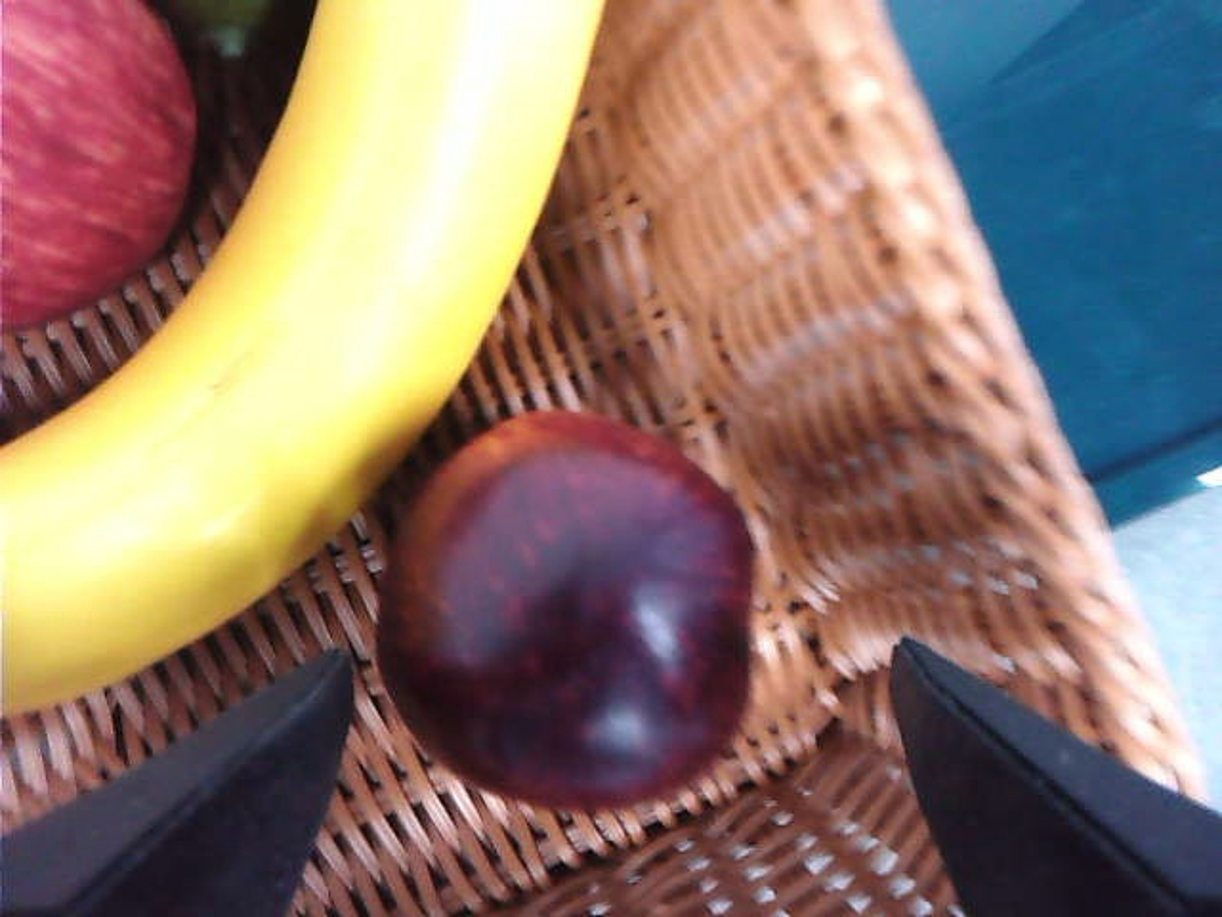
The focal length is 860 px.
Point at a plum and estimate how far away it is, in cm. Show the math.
Location: (569, 604)
Opposite edges: (560, 809), (569, 413)
Size in the image = √((569 - 560)² + (809 - 413)²) = 396 px
Physical size ≈ 5.7 cm
Distance from the camera = focal length × physical size / size in the image = 860 × 5.7 / 396 = 12.4 cm
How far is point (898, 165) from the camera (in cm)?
12.8
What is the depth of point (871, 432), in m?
0.14
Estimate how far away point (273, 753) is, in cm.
9.9
